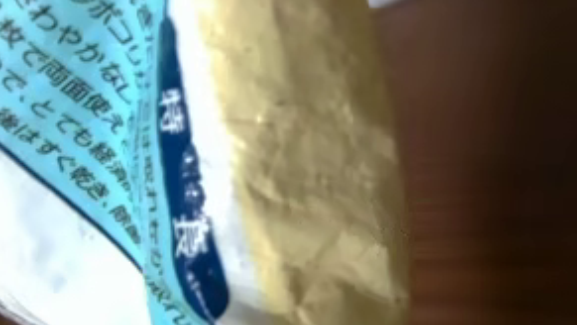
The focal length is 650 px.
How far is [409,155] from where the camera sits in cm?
30.9

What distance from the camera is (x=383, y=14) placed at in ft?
1.14

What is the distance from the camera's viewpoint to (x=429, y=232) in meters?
0.29

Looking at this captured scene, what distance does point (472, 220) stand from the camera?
27.7 cm

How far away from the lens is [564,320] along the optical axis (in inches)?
9.43

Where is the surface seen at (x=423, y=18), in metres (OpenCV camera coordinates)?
(0.067, -0.071, 0.331)

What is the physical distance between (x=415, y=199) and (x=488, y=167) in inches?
1.43

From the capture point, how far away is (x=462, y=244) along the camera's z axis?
0.906 feet

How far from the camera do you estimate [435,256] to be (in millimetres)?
283

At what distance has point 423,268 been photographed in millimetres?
284

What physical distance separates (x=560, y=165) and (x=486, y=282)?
0.06 meters

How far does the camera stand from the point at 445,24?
32.0cm

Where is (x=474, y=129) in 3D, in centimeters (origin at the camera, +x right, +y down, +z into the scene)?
(8.3, -1.4, 29.1)

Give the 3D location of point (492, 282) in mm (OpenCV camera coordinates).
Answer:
(84, 50, 262)
